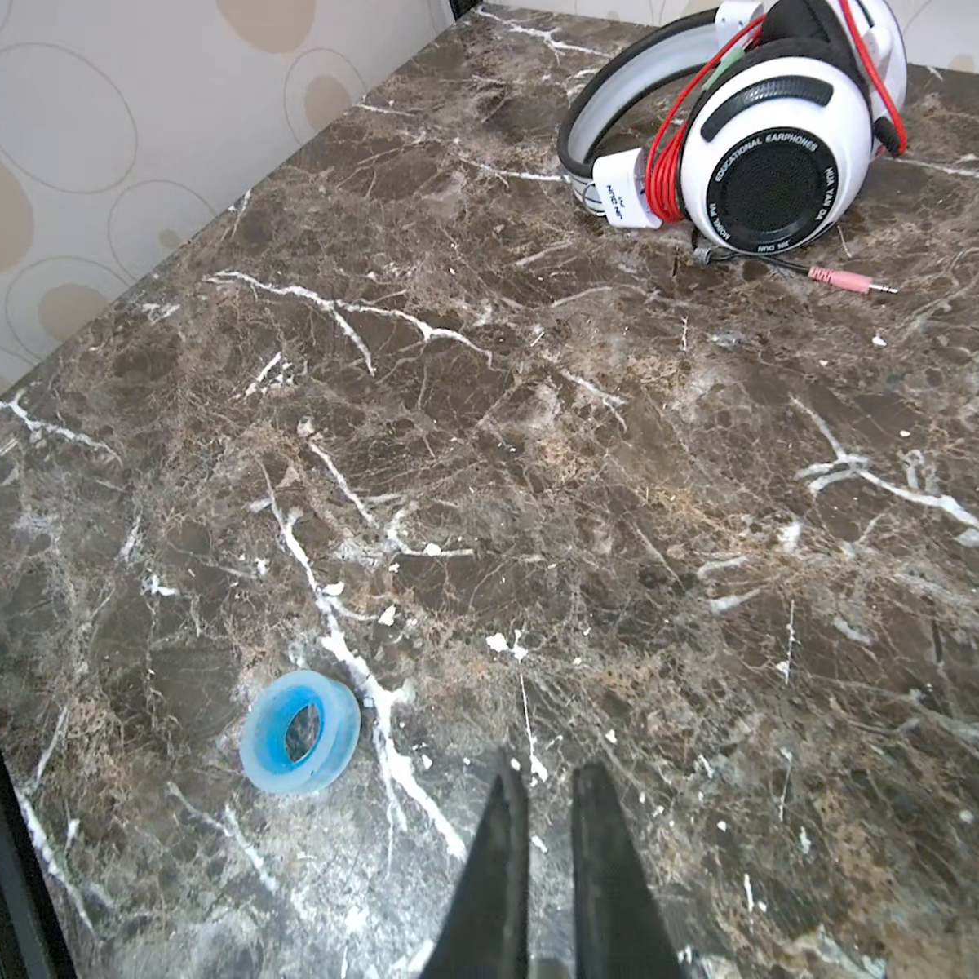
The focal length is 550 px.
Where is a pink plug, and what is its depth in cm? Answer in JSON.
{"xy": [845, 280], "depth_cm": 31.5}
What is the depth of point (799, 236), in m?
0.309
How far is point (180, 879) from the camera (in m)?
0.249
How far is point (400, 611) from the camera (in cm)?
28.6
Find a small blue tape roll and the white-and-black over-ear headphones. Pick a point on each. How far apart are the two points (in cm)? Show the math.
Small blue tape roll: pixel (280, 773), depth ≈ 24.6 cm
White-and-black over-ear headphones: pixel (759, 171), depth ≈ 28.7 cm
Difference in the image plane ≈ 35.8 cm
Depth difference = 28.7 − 24.6 = 4.1 cm
Straight-line distance = √(difference in the image plane² + depth difference²) = √(35.8² + 4.1²) = 36.0 cm
